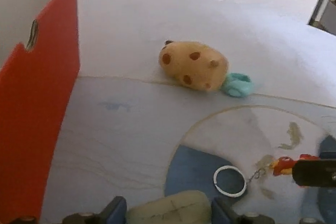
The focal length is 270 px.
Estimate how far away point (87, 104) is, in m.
0.25
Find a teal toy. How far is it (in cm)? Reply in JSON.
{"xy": [239, 85], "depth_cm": 28.3}
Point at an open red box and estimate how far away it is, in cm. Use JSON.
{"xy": [25, 124], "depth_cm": 14.5}
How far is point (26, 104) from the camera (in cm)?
14.3
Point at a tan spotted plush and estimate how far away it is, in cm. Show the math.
Location: (194, 65)
Edges: (159, 54), (226, 75)
Apparent size = sqrt((226 - 159)^2 + (75 - 54)^2) = 70 px
Real size ≈ 7.4 cm
Distance from the camera = focal length * real size / apparent size = 270 * 7.4 / 70 = 28.5 cm
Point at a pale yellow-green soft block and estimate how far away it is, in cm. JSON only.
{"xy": [169, 214], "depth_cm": 14.3}
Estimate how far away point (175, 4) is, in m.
0.43
